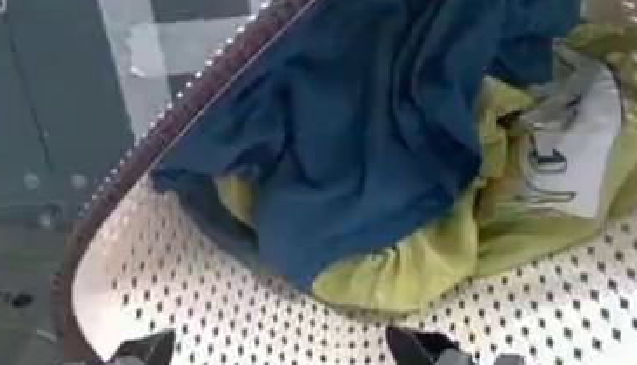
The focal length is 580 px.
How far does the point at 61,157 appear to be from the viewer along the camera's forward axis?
1.591 ft

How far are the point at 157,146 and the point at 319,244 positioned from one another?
0.201 metres

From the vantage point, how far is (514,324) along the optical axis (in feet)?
1.324

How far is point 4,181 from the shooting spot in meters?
0.497

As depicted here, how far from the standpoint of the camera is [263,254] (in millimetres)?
427

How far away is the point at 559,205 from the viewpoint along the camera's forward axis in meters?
0.390

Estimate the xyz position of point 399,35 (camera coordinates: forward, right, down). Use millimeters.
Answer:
(368, 49, -91)

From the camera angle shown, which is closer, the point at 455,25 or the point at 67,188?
the point at 455,25

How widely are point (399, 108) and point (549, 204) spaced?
11.9 cm

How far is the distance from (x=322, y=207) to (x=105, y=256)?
0.485ft

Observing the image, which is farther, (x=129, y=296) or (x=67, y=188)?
(x=67, y=188)

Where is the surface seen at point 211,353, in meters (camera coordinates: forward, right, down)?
(0.390, -0.075, 0.120)

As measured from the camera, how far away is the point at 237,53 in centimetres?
22.1

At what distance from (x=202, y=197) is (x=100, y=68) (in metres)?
0.134

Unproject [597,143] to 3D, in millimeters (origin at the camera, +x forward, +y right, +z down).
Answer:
(357, 163, -22)

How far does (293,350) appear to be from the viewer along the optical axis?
44.3 centimetres

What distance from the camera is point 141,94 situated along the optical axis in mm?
456

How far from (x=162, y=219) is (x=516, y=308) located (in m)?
0.258

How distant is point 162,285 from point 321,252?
12.1cm

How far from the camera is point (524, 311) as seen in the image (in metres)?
0.404
